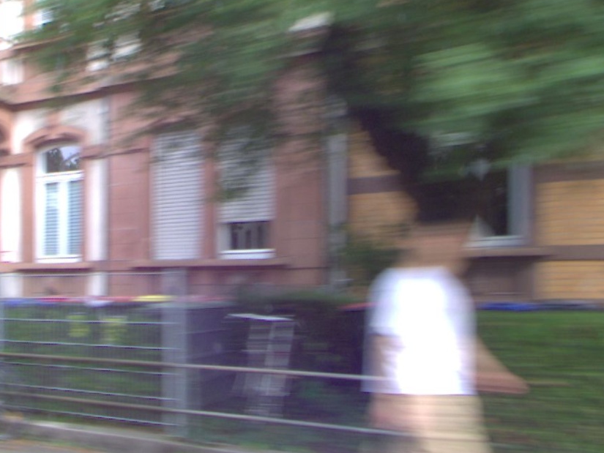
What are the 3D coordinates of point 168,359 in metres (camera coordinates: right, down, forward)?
(-1.17, 1.11, 6.10)

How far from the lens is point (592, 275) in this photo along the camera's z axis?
30.1ft

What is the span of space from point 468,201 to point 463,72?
3076mm

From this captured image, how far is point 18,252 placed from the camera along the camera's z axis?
40.4ft

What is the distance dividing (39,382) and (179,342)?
5.49ft

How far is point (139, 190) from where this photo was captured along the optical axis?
1125 centimetres

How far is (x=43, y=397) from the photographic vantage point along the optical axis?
620cm

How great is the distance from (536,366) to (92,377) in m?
3.65

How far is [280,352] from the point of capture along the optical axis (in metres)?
6.49

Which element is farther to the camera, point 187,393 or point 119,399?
point 119,399

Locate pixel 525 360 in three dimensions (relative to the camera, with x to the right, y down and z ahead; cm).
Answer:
(134, 79, 460)

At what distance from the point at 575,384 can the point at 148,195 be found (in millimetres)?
7965

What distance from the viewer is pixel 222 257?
35.8 feet

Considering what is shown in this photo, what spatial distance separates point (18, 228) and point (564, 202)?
8.68 m

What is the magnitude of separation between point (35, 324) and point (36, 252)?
20.2ft

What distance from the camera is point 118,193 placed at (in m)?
11.4

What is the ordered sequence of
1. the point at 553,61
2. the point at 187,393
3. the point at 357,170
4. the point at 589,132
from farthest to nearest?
the point at 357,170
the point at 187,393
the point at 553,61
the point at 589,132

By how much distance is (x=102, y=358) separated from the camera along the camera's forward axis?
6.28m

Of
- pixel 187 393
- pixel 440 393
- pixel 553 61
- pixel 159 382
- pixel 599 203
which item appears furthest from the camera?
pixel 599 203

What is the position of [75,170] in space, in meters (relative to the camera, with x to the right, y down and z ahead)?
(-4.69, -1.12, 14.42)

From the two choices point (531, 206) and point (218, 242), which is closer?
point (531, 206)

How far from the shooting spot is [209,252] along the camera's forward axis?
35.2 feet

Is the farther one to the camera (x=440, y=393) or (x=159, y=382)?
(x=159, y=382)
